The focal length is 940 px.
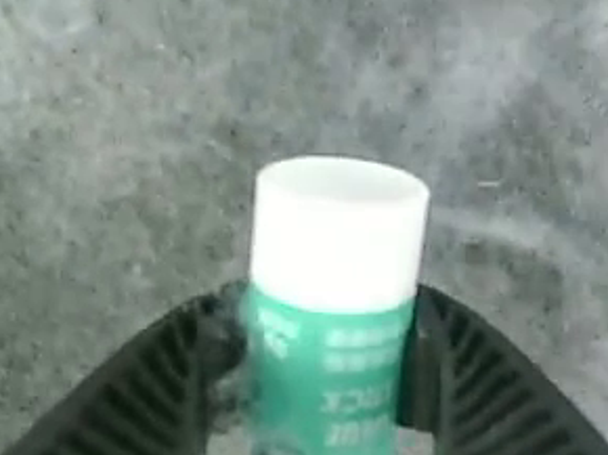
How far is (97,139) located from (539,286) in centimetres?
8.8

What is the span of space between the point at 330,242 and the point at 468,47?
7.3 centimetres

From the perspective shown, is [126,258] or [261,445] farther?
[126,258]

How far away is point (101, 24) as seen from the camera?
0.177 metres

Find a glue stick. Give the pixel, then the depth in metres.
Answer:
(330, 370), 0.118 metres

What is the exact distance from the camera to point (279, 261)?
11.7cm

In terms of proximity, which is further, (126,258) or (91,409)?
(126,258)

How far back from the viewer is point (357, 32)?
0.566 feet

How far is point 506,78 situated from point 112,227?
0.079 metres

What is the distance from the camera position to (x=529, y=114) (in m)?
0.172

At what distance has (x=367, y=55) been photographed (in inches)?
6.81

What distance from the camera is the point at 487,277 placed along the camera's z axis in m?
0.178

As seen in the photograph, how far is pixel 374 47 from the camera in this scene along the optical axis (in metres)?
0.173

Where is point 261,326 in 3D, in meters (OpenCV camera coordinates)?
(-0.005, 0.012, 0.121)

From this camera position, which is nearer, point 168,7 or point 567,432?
point 567,432

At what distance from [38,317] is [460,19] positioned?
3.85 inches

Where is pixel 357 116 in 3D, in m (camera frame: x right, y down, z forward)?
(0.010, -0.021, 0.175)

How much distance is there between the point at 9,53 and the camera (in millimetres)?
179
